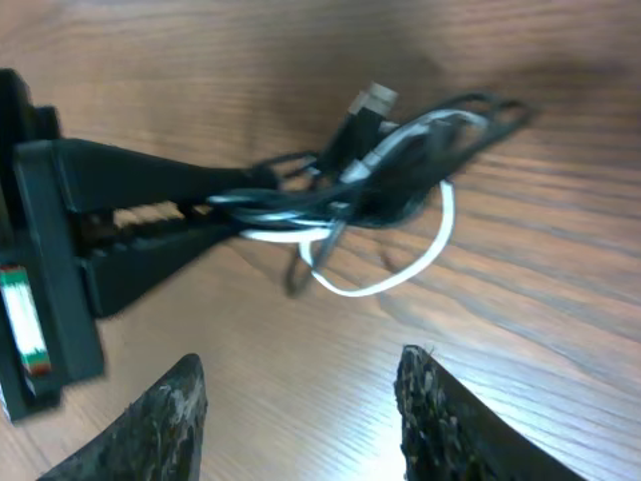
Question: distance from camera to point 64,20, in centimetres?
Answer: 47.5 centimetres

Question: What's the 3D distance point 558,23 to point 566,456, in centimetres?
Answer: 19.1 centimetres

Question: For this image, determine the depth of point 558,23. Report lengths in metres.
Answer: 0.203 metres

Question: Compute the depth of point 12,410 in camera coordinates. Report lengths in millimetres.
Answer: 111 millimetres

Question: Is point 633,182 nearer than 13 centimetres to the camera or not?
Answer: nope

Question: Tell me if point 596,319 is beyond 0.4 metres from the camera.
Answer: nope

